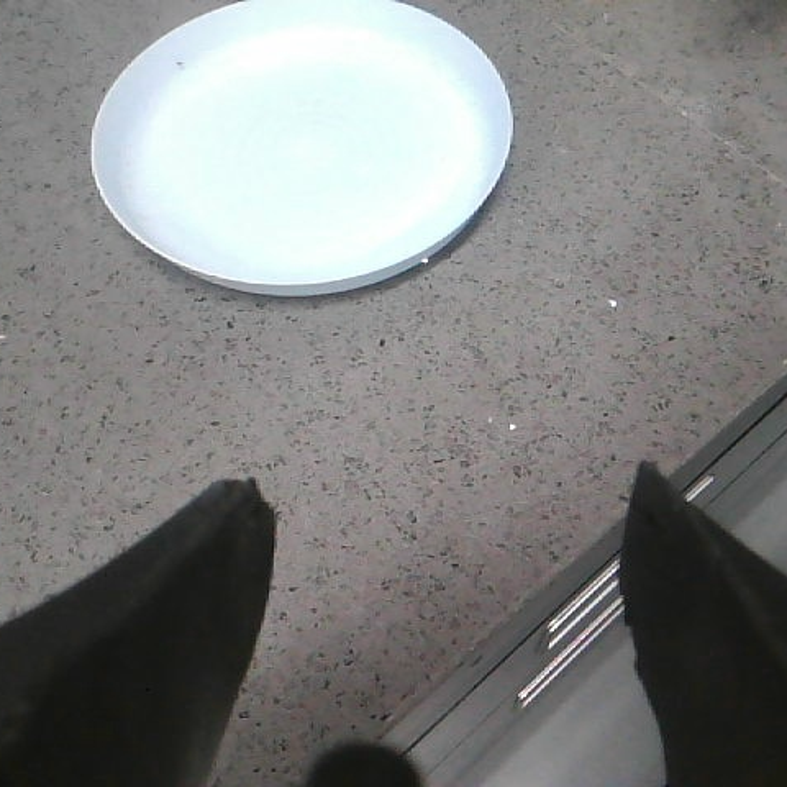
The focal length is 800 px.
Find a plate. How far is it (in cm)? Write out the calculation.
Position in the image: (289, 146)
Opposite edges: (92, 147), (509, 147)
Apparent size = 509 - 92 = 417 px
Actual size ≈ 18.2 cm
Depth = focal length × actual size / apparent size = 800 × 18.2 / 417 = 34.9 cm
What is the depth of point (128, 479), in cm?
28.9
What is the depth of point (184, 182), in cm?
36.3
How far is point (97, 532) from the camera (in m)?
0.279
